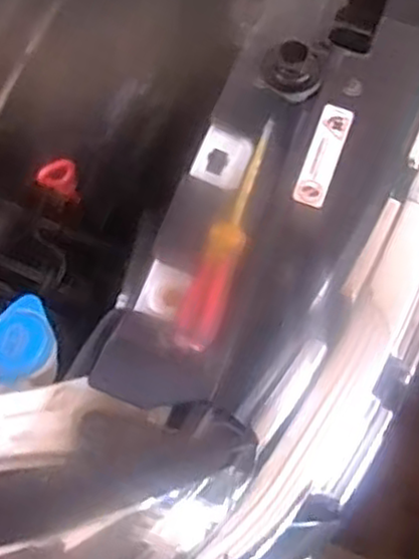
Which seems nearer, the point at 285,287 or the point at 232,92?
the point at 285,287

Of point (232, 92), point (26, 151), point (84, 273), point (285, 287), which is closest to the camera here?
point (285, 287)

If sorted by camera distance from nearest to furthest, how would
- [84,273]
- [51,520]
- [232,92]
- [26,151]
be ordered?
1. [51,520]
2. [232,92]
3. [26,151]
4. [84,273]

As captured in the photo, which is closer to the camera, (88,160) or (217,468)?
(217,468)

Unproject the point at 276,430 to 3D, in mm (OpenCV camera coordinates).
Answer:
(55, 122, 586)

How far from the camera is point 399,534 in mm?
2422

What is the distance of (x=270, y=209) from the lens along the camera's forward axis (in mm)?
601

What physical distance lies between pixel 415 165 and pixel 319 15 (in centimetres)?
16.9

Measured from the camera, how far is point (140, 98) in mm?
874

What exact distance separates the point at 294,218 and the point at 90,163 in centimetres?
36.5

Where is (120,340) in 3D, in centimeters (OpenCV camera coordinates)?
(-7.1, 4.8, 56.9)

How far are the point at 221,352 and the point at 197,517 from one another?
0.139 meters

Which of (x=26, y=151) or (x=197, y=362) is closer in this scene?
(x=197, y=362)

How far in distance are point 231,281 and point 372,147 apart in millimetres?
179

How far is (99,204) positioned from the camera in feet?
2.948

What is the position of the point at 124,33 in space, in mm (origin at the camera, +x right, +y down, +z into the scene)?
(-106, -305, 862)

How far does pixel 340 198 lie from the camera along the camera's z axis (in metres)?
0.605

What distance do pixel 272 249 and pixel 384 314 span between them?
15.6cm

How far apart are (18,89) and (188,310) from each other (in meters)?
0.412

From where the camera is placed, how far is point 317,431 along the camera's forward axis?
0.670 m

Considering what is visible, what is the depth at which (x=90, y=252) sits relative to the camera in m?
0.907

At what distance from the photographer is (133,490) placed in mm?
529

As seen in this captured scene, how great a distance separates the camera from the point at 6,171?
823mm
